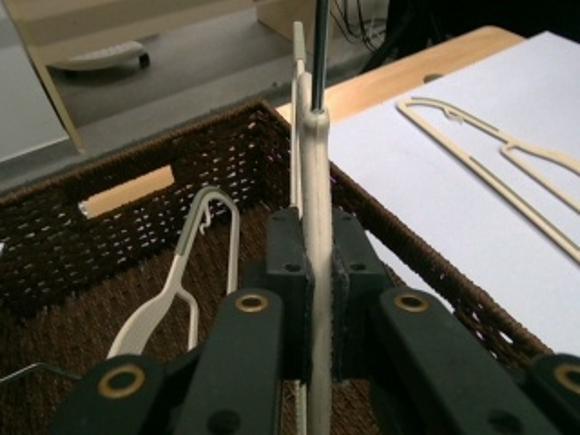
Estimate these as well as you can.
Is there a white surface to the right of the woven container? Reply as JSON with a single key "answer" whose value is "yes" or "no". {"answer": "yes"}
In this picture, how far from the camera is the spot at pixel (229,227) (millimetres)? About 387 mm from the camera.
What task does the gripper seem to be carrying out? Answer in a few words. Moving hangers to or from a basket
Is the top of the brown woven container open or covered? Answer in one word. Open
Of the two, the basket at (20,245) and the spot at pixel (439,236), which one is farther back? The spot at pixel (439,236), by depth.
